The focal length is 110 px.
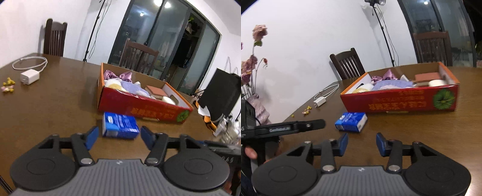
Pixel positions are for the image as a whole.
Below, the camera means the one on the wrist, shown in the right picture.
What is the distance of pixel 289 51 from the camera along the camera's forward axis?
61.8 centimetres

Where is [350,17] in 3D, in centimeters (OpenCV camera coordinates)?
(-14.0, -110.0, 122.8)

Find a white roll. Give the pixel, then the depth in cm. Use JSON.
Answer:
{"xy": [436, 82], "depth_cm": 29.0}

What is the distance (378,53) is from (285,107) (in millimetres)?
1674

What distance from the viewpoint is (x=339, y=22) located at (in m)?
1.037

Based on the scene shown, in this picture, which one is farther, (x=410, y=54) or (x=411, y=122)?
(x=410, y=54)

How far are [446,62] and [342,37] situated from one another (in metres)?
1.221

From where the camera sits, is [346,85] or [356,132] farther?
[346,85]

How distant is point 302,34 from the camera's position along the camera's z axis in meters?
0.690

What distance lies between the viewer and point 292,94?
646mm

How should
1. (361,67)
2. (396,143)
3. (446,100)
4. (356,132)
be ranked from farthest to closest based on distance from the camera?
(361,67) > (356,132) > (446,100) > (396,143)

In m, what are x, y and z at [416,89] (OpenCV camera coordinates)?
(0.122, -0.021, 0.227)

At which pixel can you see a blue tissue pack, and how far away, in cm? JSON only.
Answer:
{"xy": [351, 122], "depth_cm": 27.3}

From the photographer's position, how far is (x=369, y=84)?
39.2 centimetres

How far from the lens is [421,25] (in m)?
1.395

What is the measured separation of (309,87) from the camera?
0.764 m

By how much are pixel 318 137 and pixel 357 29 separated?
147.0 centimetres

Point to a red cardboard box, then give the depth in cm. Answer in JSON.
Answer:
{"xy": [400, 102], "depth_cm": 26.3}

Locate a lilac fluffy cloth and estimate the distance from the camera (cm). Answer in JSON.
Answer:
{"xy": [393, 84], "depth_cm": 36.0}

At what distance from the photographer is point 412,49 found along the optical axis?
162.1 cm

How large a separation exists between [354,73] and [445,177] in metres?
1.139
